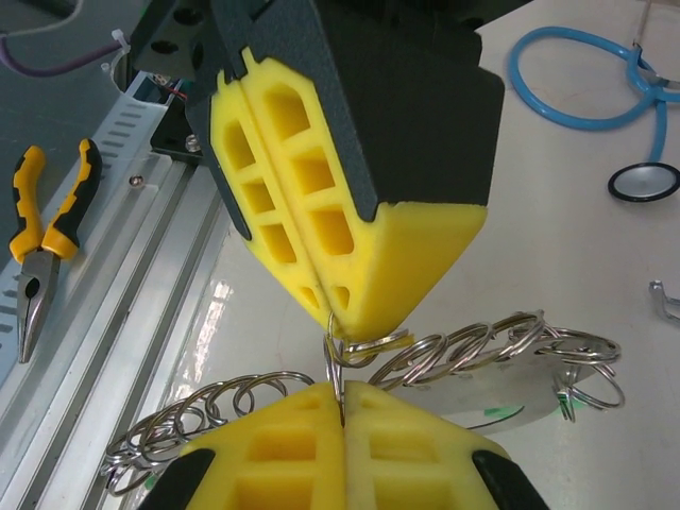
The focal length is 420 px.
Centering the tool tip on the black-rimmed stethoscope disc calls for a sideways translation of 23.2 cm right.
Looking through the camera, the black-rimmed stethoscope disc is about 31.9 cm away.
